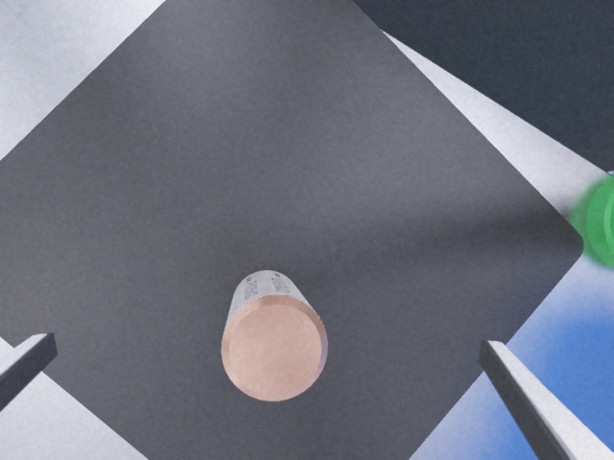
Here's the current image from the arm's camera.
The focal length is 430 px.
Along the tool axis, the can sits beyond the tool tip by 10 cm.
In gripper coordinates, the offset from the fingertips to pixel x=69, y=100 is 17 cm to the left, 5 cm up and 25 cm forward.
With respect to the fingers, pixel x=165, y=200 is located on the left.
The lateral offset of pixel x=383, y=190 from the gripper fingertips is 7 cm to the right.
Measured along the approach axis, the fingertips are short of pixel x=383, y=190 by 27 cm.
